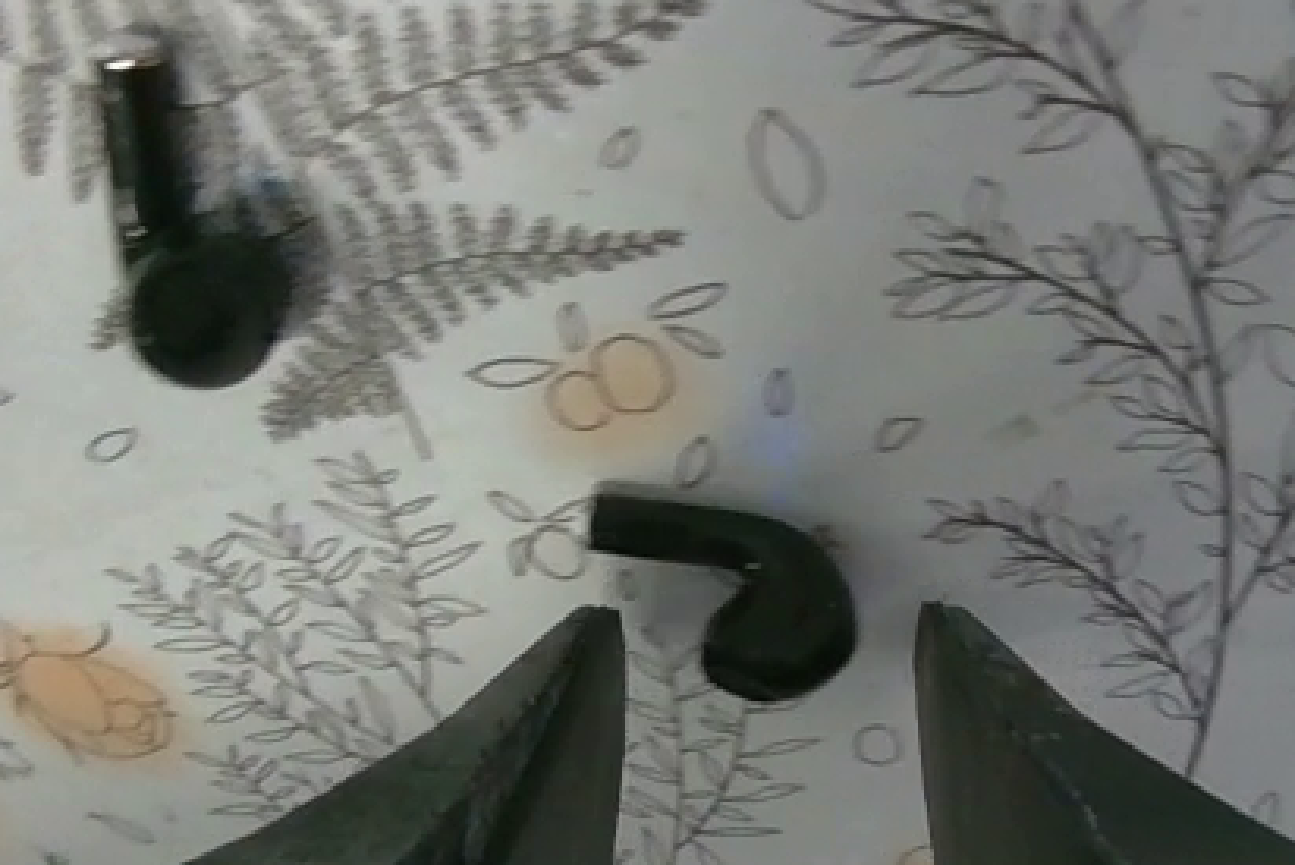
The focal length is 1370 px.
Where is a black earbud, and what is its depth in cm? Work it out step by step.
Location: (774, 633)
Opposite edges: (662, 494), (826, 680)
Size in pixels = √((826 − 662)² + (680 − 494)²) = 248 px
Actual size ≈ 2.8 cm
Depth = focal length × actual size ÷ size in pixels = 1370 × 2.8 ÷ 248 = 15.5 cm
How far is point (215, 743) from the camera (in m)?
0.17
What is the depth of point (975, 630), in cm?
13.2
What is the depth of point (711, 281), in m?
0.13
